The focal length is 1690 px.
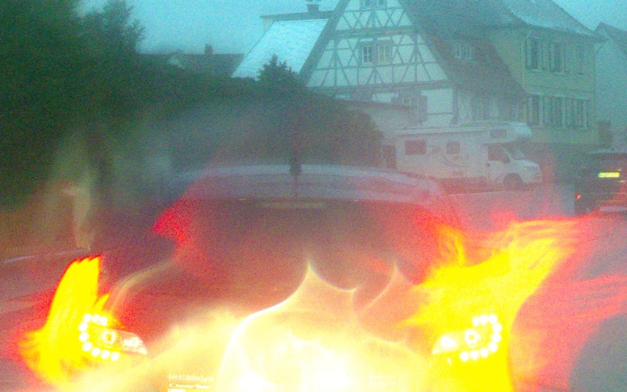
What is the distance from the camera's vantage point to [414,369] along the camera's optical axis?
218 inches

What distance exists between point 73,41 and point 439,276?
81.2ft

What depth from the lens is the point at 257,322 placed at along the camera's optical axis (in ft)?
18.2

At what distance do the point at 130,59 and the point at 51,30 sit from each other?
75.6 inches

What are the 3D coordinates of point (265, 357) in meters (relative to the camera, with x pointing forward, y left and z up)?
(5.54, 0.16, -0.52)

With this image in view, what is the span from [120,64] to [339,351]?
25.3 meters

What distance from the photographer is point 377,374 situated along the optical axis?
554 centimetres

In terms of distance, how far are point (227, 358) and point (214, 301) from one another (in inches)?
7.5

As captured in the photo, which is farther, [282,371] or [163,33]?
[163,33]

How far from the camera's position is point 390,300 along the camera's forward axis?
555 cm

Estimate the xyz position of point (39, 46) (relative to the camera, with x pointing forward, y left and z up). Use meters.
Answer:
(29.36, 4.73, 2.57)

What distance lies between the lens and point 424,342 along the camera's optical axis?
557 cm

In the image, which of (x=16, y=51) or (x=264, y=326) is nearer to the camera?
(x=264, y=326)

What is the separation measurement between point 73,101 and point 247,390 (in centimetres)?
2419

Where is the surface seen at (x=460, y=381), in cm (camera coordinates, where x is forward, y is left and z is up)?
(559, -49, -61)

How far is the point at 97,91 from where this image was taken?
97.0 feet

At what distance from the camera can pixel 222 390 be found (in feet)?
18.2

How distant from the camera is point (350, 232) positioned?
18.8 ft

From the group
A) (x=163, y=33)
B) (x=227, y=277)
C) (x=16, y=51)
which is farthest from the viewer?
(x=163, y=33)

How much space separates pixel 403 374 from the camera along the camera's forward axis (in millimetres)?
5535

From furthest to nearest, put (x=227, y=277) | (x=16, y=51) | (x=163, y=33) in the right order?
(x=163, y=33) → (x=16, y=51) → (x=227, y=277)

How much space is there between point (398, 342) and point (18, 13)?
24.9 metres

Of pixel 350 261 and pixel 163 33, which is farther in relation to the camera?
pixel 163 33
